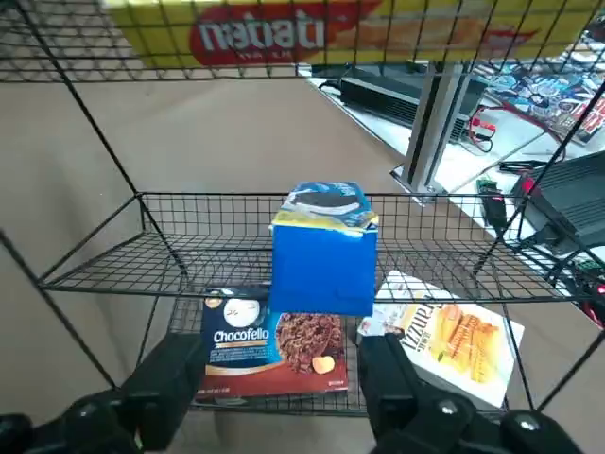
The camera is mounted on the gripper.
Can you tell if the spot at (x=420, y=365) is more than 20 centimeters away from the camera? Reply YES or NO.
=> YES
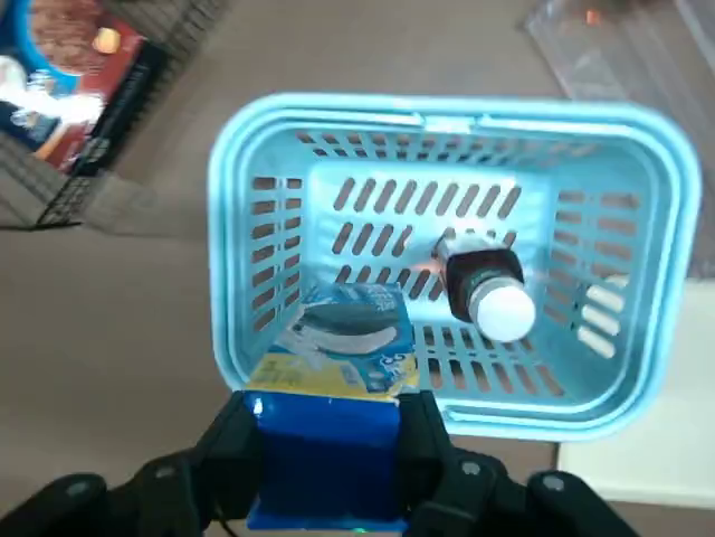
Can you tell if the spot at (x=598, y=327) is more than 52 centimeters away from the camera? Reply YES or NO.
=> NO
